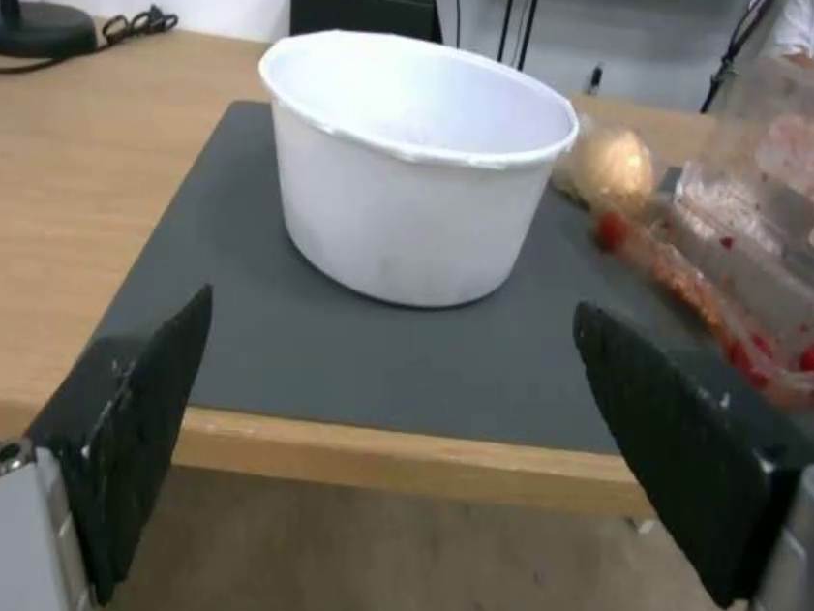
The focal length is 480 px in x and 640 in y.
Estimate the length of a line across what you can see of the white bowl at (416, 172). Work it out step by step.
Real size ≈ 18.2 cm
Opposite edges: (272, 117), (532, 218)
Size in the image = sqrt((532 - 272)^2 + (218 - 117)^2) = 279 px
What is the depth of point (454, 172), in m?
0.270
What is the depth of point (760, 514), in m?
0.077
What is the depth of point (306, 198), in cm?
31.4
